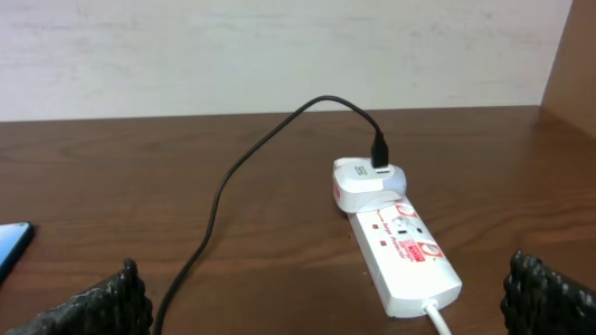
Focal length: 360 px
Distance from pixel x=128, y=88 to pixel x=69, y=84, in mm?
81 millimetres
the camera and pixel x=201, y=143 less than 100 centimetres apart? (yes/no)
yes
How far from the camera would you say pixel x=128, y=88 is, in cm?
57.6 centimetres
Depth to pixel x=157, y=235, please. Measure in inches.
14.3 inches
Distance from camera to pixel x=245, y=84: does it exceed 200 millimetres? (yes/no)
yes
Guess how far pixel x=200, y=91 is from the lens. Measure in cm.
59.2 centimetres
